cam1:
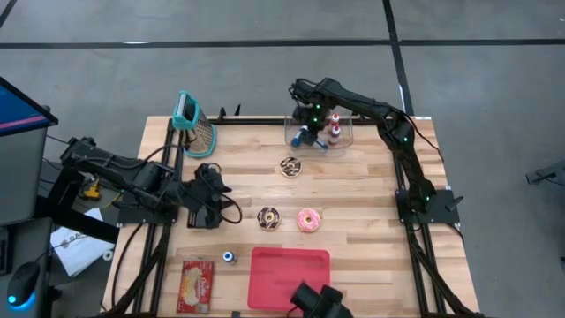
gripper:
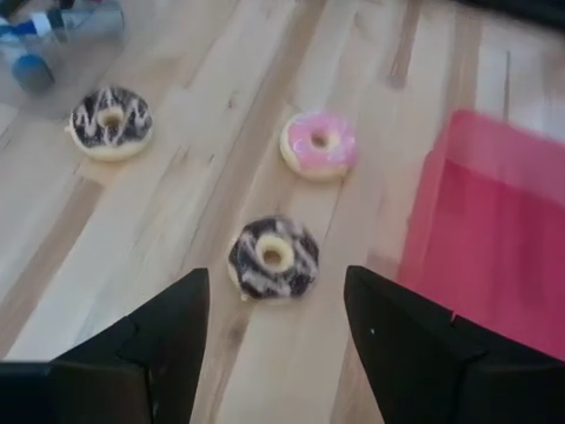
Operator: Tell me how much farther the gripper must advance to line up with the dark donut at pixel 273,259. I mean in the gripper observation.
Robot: 20.8 centimetres.
